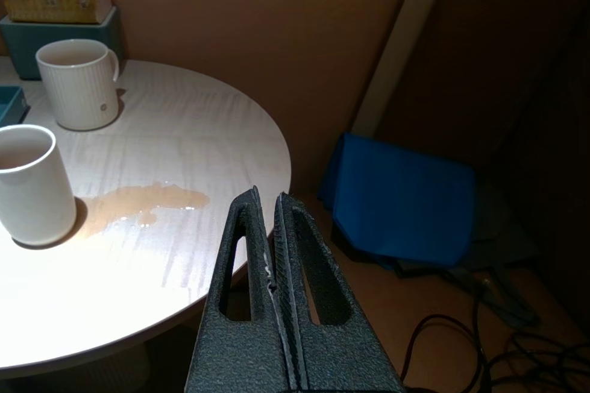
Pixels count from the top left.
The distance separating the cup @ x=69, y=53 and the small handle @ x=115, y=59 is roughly 0.064 m.
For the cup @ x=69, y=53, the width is 0.098 m.
